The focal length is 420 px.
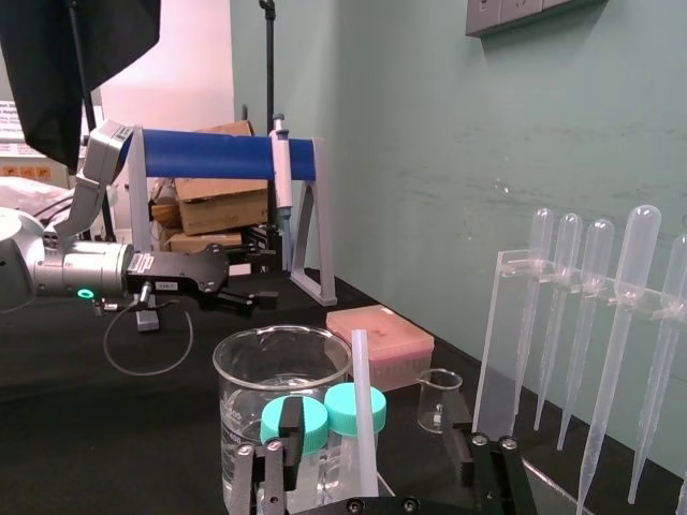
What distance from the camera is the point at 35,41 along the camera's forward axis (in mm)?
985

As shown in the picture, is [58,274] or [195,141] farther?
[195,141]

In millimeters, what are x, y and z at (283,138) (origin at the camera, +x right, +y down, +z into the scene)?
(-97, -190, 641)

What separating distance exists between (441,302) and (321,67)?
3.076 ft

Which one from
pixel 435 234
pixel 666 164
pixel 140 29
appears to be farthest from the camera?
pixel 140 29

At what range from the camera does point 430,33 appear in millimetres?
947

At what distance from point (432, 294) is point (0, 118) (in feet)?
7.013

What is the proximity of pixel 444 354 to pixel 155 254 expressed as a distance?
369mm

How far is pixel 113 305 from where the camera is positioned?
0.440m

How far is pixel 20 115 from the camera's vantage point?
0.994 meters

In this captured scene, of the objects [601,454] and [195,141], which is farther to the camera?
[195,141]

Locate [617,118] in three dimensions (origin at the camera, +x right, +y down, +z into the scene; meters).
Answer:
(0.396, -0.214, 0.614)

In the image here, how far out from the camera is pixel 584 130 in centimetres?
65.9

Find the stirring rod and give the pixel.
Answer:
(363, 417)

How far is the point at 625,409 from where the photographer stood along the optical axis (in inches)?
24.74

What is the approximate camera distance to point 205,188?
72.64 inches

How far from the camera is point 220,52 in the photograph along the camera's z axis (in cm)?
241.5

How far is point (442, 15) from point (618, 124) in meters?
0.485
